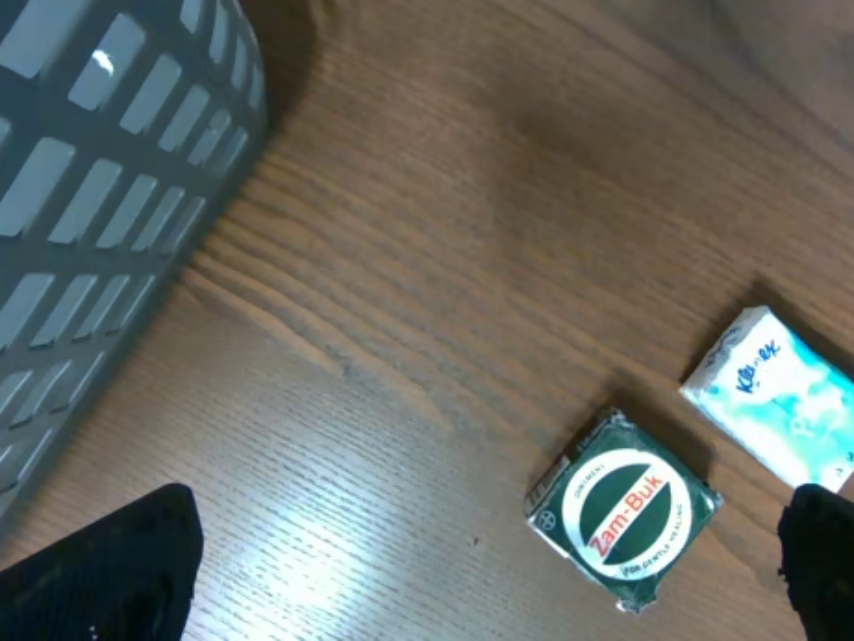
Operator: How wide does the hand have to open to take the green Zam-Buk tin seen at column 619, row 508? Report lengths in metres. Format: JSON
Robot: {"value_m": 0.064}
